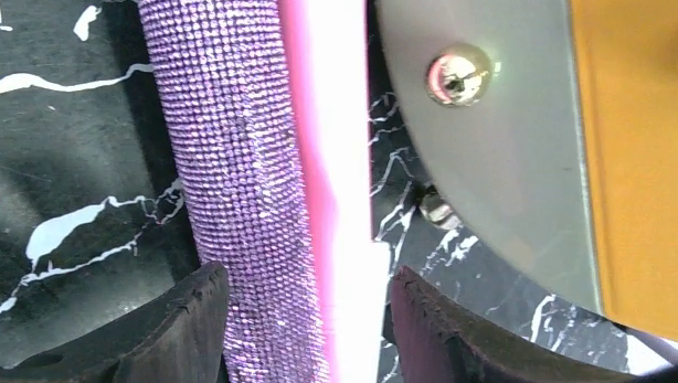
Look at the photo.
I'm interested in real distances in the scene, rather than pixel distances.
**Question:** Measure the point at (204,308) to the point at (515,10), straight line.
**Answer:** around 13.0 cm

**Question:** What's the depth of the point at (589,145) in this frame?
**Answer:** around 16.3 cm

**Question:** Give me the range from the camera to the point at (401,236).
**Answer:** around 25.3 cm

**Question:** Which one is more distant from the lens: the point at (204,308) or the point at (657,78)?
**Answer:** the point at (657,78)

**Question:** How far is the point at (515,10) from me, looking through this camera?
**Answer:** around 15.6 cm

